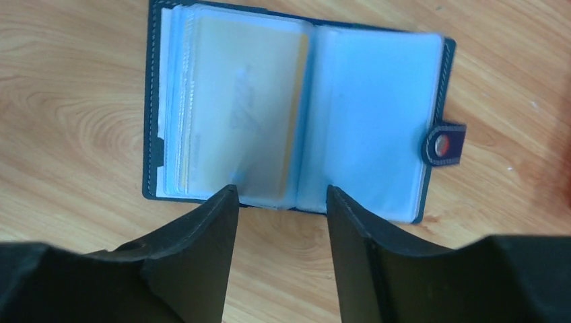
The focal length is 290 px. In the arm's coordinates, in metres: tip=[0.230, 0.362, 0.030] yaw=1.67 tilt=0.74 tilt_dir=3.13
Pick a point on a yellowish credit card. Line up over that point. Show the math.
Yellowish credit card: at (236, 108)
Spot straight below the gripper: (270, 193)
Error right in the image ~ -0.017 m
Error up in the image ~ 0.044 m
Image right, in the arm's axes = (cos(yaw), sin(yaw)) = (cos(1.67), sin(1.67)) = (-0.099, 0.995)
Image up, in the arm's axes = (-sin(yaw), cos(yaw)) = (-0.995, -0.099)
Move = error right * image right + error up * image up = -0.017 * (-0.099, 0.995) + 0.044 * (-0.995, -0.099) = (-0.042, -0.021) m
Goal = tip + move = (0.230, 0.362) + (-0.042, -0.021) = (0.188, 0.341) m
Distance to move = sqrt((-0.042)**2 + (-0.021)**2) = 0.047 m
Lined up already (within 0.02 m)? 0.047 >= 0.02, so no
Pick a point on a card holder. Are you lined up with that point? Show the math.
Card holder: at (296, 114)
Spot straight below the gripper: (270, 193)
Error right in the image ~ 0.014 m
Error up in the image ~ 0.040 m
Image right, in the arm's axes = (cos(yaw), sin(yaw)) = (cos(1.67), sin(1.67)) = (-0.099, 0.995)
Image up, in the arm's axes = (-sin(yaw), cos(yaw)) = (-0.995, -0.099)
Move = error right * image right + error up * image up = 0.014 * (-0.099, 0.995) + 0.040 * (-0.995, -0.099) = (-0.041, 0.010) m
Goal = tip + move = (0.230, 0.362) + (-0.041, 0.010) = (0.189, 0.372) m
Distance to move = sqrt((-0.041)**2 + 0.010**2) = 0.042 m
Lined up (within 0.02 m)? 0.042 >= 0.02, so no
